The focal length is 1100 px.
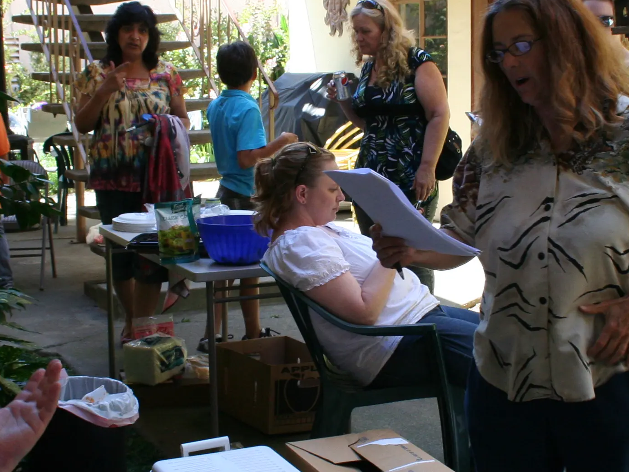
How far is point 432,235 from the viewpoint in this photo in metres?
2.40

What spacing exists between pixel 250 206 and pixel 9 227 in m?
4.29

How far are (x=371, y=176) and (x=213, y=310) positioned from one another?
2.03 m

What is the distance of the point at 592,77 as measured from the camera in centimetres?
238

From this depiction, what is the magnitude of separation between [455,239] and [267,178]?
1.63 meters

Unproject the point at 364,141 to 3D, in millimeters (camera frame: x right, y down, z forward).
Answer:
(236, -442, 5090)

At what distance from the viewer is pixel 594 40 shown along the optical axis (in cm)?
238

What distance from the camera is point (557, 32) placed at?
2344 mm

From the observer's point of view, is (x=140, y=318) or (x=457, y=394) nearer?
(x=457, y=394)

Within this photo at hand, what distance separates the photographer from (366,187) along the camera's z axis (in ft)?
8.08

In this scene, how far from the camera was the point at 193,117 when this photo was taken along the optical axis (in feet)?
37.4

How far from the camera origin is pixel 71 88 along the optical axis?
854cm

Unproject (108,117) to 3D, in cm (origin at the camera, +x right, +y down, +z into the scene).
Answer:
(-101, -58, 544)

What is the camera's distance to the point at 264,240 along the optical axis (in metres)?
4.16

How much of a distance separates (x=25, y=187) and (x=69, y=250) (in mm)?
5643

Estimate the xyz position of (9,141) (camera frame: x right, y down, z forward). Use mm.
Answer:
(-1802, -565, 6602)

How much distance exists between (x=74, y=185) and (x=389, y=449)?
6677 mm

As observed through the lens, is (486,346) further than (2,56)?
No

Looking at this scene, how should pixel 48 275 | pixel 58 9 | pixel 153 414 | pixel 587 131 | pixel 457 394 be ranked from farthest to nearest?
pixel 58 9
pixel 48 275
pixel 153 414
pixel 457 394
pixel 587 131

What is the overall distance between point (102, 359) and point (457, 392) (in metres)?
2.55

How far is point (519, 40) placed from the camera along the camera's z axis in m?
2.37

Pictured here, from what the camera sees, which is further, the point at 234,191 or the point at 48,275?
the point at 48,275

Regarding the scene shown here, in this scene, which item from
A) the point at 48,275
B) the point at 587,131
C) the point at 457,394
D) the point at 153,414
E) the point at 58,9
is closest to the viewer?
the point at 587,131
